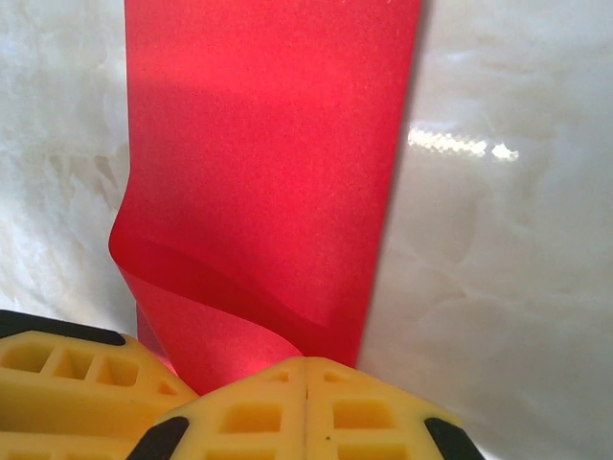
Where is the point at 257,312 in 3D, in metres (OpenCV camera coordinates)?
(-0.015, 0.024, 0.113)

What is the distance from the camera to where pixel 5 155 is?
0.603 feet

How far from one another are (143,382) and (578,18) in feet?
0.424

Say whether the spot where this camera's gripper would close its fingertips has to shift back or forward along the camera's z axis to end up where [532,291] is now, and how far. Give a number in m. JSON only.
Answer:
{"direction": "back", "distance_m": 0.021}

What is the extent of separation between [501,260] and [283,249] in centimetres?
5.3

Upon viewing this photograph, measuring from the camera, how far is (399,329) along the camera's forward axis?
0.089 meters

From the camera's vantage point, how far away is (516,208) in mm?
71

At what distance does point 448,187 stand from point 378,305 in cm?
3.3

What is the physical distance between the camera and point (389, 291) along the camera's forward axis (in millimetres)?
89

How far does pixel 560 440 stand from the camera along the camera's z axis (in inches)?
2.97

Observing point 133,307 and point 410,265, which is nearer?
point 410,265

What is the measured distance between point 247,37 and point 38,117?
0.388 ft

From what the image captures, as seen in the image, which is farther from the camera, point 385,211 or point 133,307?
point 133,307

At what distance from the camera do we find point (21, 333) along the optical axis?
0.105m

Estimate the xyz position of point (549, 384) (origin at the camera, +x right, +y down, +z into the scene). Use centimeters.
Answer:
(4.8, 3.0, 7.4)

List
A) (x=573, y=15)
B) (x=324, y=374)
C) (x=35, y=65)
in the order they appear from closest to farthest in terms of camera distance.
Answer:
(x=573, y=15) → (x=324, y=374) → (x=35, y=65)

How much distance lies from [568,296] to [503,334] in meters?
0.015

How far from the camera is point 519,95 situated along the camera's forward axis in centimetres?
6.6

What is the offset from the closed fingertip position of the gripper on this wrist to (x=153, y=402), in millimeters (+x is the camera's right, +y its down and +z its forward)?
(-43, 11, 11)

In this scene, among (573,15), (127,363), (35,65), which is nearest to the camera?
(573,15)

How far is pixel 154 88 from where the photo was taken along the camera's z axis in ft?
0.379

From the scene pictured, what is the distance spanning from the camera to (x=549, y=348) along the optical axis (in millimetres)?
73

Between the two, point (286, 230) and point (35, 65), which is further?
point (35, 65)

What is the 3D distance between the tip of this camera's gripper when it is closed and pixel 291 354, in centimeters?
1.7

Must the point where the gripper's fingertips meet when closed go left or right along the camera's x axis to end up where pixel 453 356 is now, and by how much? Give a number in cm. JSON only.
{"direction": "right", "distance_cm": 3.2}

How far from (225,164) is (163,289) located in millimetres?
57

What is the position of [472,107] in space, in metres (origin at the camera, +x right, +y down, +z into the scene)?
(0.031, -0.024, 0.071)
